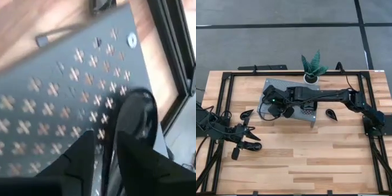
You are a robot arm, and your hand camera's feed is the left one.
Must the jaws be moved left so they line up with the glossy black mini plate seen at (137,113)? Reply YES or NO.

NO.

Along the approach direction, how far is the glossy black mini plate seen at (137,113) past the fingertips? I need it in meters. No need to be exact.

Approx. 0.04 meters.

